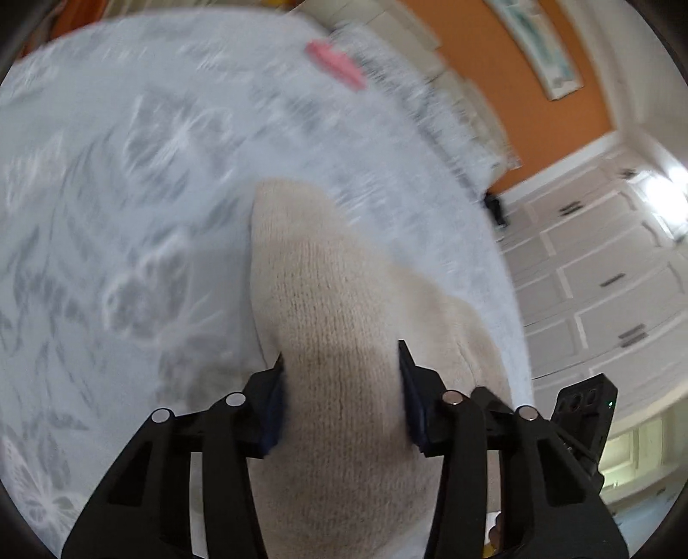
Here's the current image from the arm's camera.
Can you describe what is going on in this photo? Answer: A black gripper is holding up a bunched piece of cream knitted fabric over a bed. The bed has a pale blue-grey cover with a butterfly and leaf pattern, and a small pink item lies near its far side. Behind it are an orange wall with a framed picture and a white panelled door.
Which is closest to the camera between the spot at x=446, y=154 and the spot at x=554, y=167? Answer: It's the spot at x=446, y=154.
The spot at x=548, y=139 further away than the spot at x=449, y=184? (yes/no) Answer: Yes.
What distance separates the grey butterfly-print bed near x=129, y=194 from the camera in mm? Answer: I'd say 137 millimetres.
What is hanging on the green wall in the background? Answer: The wall is orange; a framed picture hangs there.
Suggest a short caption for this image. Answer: Gripper lifting cream knitwear above a bed
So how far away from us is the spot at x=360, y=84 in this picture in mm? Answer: It's about 690 millimetres away.
